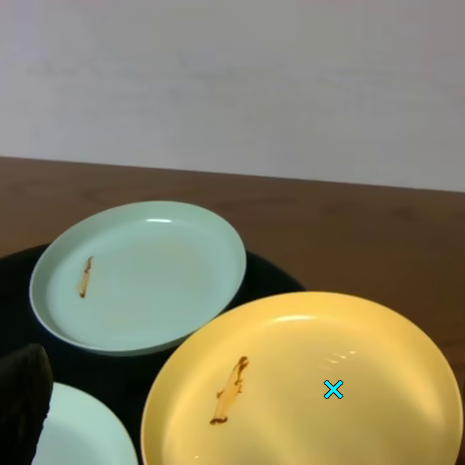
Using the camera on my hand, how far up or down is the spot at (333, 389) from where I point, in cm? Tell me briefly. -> A correction of 13.9 centimeters down.
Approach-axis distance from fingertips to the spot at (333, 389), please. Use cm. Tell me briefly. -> Approximately 13.7 centimeters.
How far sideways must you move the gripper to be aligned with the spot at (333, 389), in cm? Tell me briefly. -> 5.3 centimeters right, more or less.
